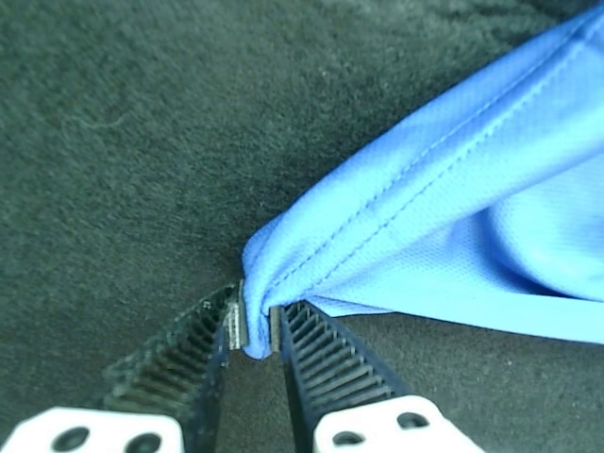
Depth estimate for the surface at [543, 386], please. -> 17.9cm.
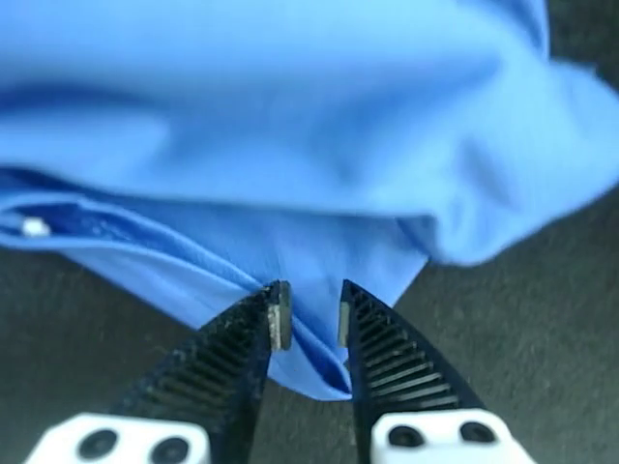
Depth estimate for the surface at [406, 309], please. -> 14.2cm.
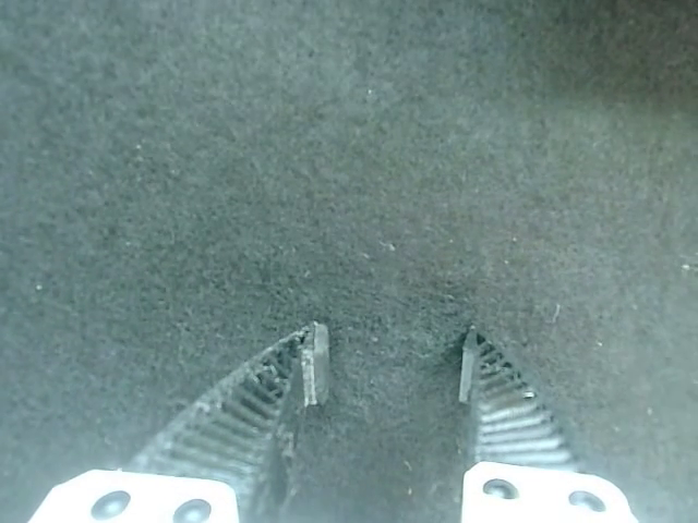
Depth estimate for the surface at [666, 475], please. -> 12.5cm.
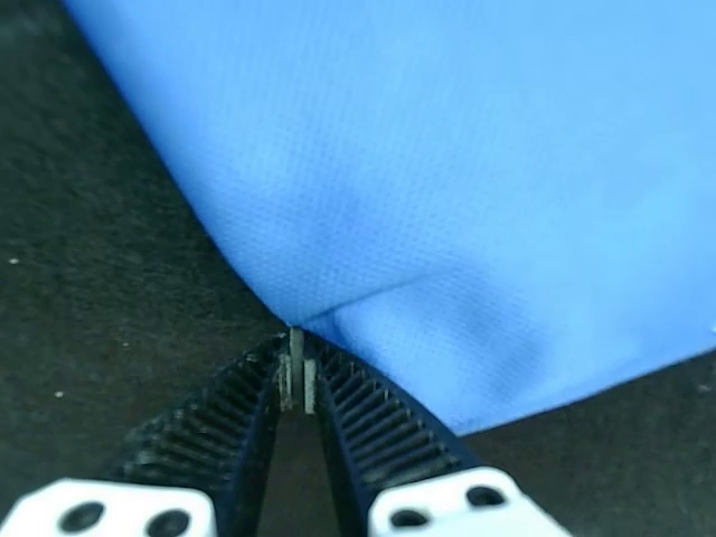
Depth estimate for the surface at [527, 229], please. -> 12.2cm.
